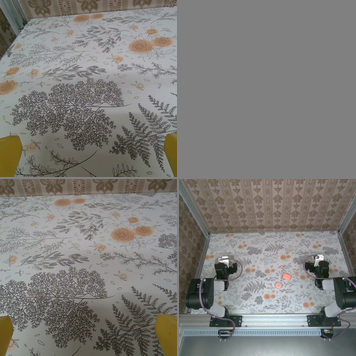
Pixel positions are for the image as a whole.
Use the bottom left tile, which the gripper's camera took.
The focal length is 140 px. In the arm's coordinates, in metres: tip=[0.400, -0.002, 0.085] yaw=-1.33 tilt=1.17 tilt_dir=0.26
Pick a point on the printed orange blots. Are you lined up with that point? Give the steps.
Printed orange blots: at (123, 234)
Going straight down, the gripper lands at: (87, 348)
Error right in the image ≈ 0.073 m
Error up in the image ≈ 0.181 m
Image right, in the arm's axes = (cos(yaw), sin(yaw)) = (cos(-1.33), sin(-1.33)) = (0.238, -0.971)
Image up, in the arm's axes = (-sin(yaw), cos(yaw)) = (0.971, 0.238)
Move = error right × image right + error up × image up = 0.073 × (0.238, -0.971) + 0.181 × (0.971, 0.238) = (0.193, -0.028) m
Goal = tip + move = (0.400, -0.002) + (0.193, -0.028) = (0.593, -0.030) m
Length of the move = √(0.193² + (-0.028)²) = 0.195 m
Lined up (within 0.02 m)? 0.195 ≥ 0.02, so no
